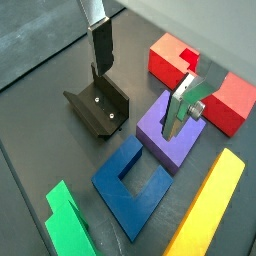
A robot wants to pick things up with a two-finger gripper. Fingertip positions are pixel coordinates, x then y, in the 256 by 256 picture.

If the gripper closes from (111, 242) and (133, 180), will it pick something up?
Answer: Yes

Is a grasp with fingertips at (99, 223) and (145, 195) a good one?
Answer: No

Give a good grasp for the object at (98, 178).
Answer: [[105, 219], [130, 187]]

